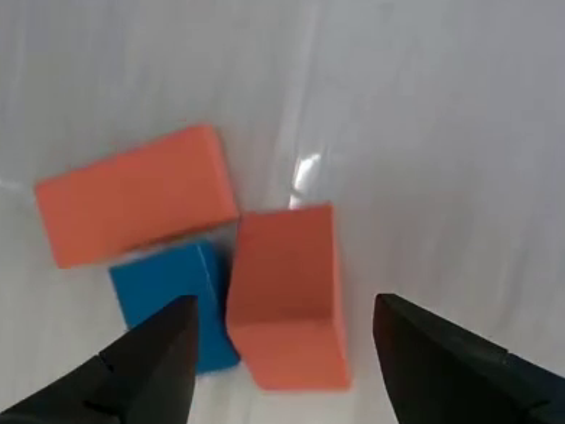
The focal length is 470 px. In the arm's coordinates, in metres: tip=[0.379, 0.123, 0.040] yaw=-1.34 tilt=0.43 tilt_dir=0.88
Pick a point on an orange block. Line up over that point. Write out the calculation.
Orange block: at (288, 316)
Going straight down, the gripper lands at: (303, 318)
Offset right in the picture ≈ -0.004 m
Offset up in the picture ≈ 0.001 m
Picture right, in the arm's axes = (cos(yaw), sin(yaw)) = (cos(-1.34), sin(-1.34)) = (0.229, -0.973)
Picture up, in the arm's axes = (-sin(yaw), cos(yaw)) = (0.973, 0.229)
Move = offset right × picture right + offset up × picture up = -0.004 × (0.229, -0.973) + 0.001 × (0.973, 0.229) = (0.000, 0.004) m
Goal = tip + move = (0.379, 0.123) + (0.000, 0.004) = (0.379, 0.127) m
Distance to move = √(0.000² + 0.004²) = 0.004 m
Lined up already (within 0.02 m)? 0.004 < 0.02, so yes
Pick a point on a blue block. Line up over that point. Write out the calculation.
Blue block: at (166, 278)
Going straight down, the gripper lands at: (303, 318)
Offset right in the picture ≈ -0.038 m
Offset up in the picture ≈ 0.009 m
Picture right, in the arm's axes = (cos(yaw), sin(yaw)) = (cos(-1.34), sin(-1.34)) = (0.229, -0.973)
Picture up, in the arm's axes = (-sin(yaw), cos(yaw)) = (0.973, 0.229)
Move = offset right × picture right + offset up × picture up = -0.038 × (0.229, -0.973) + 0.009 × (0.973, 0.229) = (0.000, 0.039) m
Goal = tip + move = (0.379, 0.123) + (0.000, 0.039) = (0.379, 0.162) m
Distance to move = √(0.000² + 0.039²) = 0.039 m
Lined up already (within 0.02 m)? 0.039 ≥ 0.02, so no
